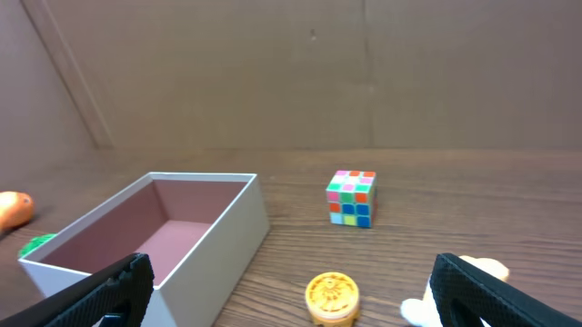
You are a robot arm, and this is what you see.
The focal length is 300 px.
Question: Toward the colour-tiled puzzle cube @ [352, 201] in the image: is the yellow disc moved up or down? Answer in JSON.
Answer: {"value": "up"}

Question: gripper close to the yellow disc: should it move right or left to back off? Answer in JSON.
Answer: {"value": "left"}

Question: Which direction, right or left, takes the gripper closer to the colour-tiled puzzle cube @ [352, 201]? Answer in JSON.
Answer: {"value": "right"}

